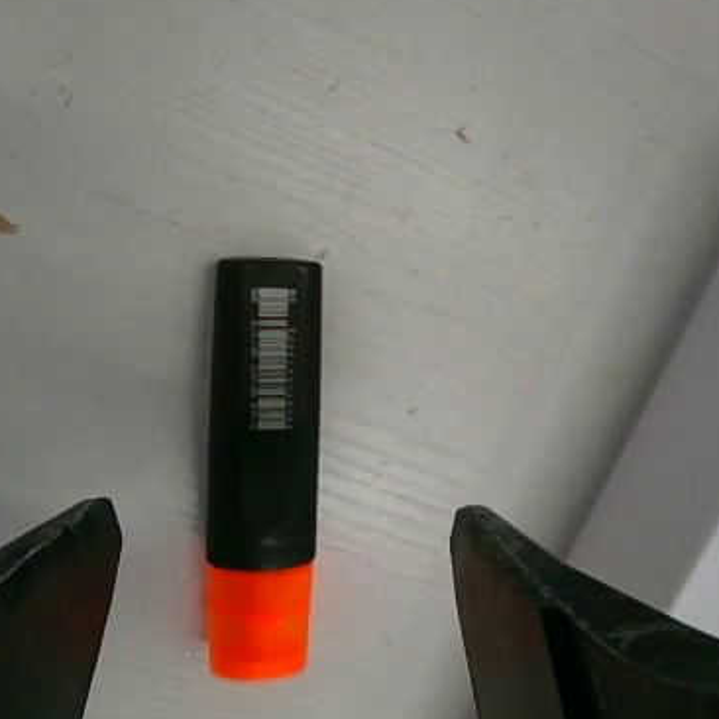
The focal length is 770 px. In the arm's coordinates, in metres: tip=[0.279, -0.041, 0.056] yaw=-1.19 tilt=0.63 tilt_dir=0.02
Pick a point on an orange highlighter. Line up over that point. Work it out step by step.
Orange highlighter: pixel (266, 348)
Where the gripper would land: (259, 476)
Error right in the image ≈ 0.003 m
Error up in the image ≈ 0.029 m
Image right, in the arm's axes = (cos(yaw), sin(yaw)) = (cos(-1.19), sin(-1.19)) = (0.372, -0.928)
Image up, in the arm's axes = (-sin(yaw), cos(yaw)) = (0.928, 0.372)
Move = error right · image right + error up · image up = 0.003 · (0.372, -0.928) + 0.029 · (0.928, 0.372) = (0.028, 0.008) m
Goal = tip + move = (0.279, -0.041) + (0.028, 0.008) = (0.307, -0.033) m
Length of the move = √(0.028² + 0.008²) = 0.029 m
Lined up before moving (within 0.02 m)? 0.029 ≥ 0.02, so no
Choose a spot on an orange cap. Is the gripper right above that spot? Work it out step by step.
Orange cap: pixel (256, 608)
Where the gripper would land: (259, 476)
Error right in the image ≈ -0.001 m
Error up in the image ≈ -0.033 m
Image right, in the arm's axes = (cos(yaw), sin(yaw)) = (cos(-1.19), sin(-1.19)) = (0.372, -0.928)
Image up, in the arm's axes = (-sin(yaw), cos(yaw)) = (0.928, 0.372)
Move = error right · image right + error up · image up = -0.001 · (0.372, -0.928) + (-0.033) · (0.928, 0.372) = (-0.031, -0.011) m
Goal = tip + move = (0.279, -0.041) + (-0.031, -0.011) = (0.248, -0.052) m
Length of the move = √((-0.031)² + (-0.011)²) = 0.033 m
Lined up (within 0.02 m)? 0.033 ≥ 0.02, so no
